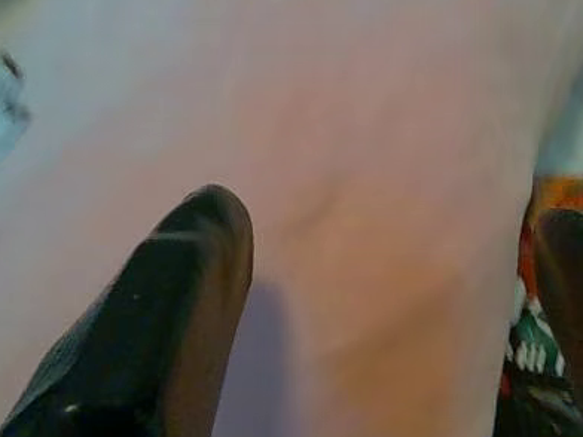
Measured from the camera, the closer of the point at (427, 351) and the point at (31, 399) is the point at (31, 399).
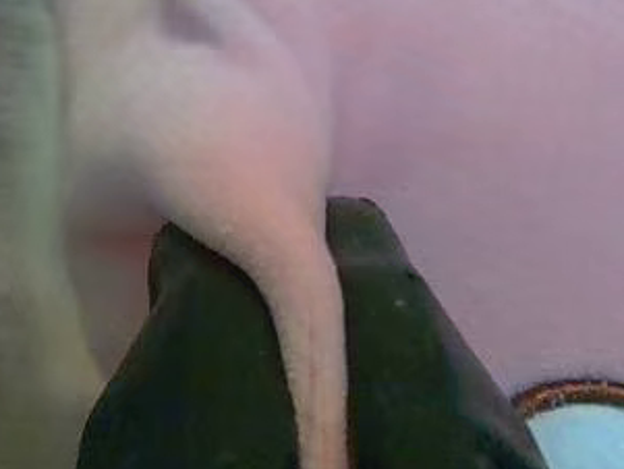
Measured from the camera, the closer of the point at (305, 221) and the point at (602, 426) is the point at (305, 221).
